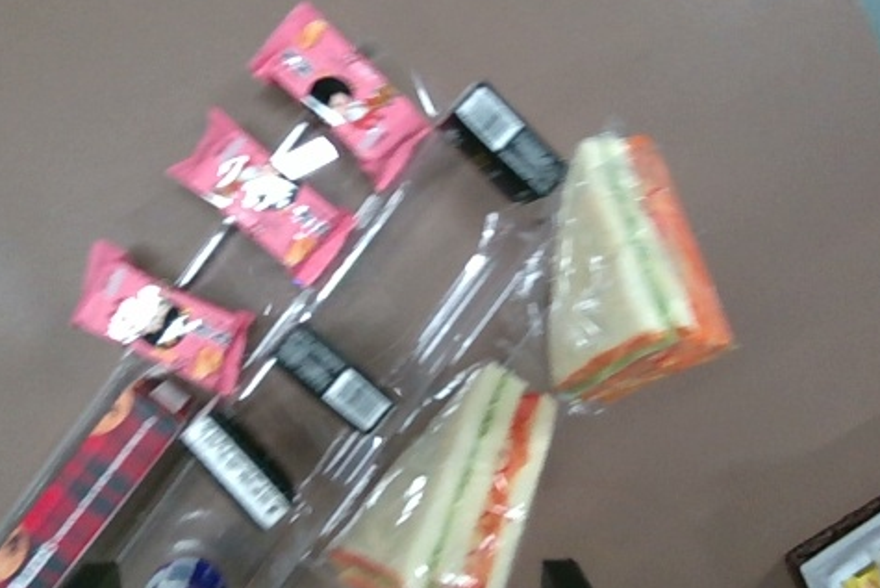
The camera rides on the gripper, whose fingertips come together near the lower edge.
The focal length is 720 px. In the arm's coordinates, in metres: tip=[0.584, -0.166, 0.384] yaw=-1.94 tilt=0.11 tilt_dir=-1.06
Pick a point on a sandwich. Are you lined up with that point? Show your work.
Sandwich: at (449, 496)
Where the gripper would land: (336, 398)
Error right in the image ≈ 0.051 m
Error up in the image ≈ -0.036 m
Image right, in the arm's axes = (cos(yaw), sin(yaw)) = (cos(-1.94), sin(-1.94)) = (-0.361, -0.933)
Image up, in the arm's axes = (-sin(yaw), cos(yaw)) = (0.933, -0.361)
Move = error right × image right + error up × image up = 0.051 × (-0.361, -0.933) + (-0.036) × (0.933, -0.361) = (-0.052, -0.035) m
Target = tip + move = (0.584, -0.166) + (-0.052, -0.035) = (0.532, -0.201) m
Distance to move = √((-0.052)² + (-0.035)²) = 0.063 m
Lined up (within 0.02 m)? 0.063 ≥ 0.02, so no
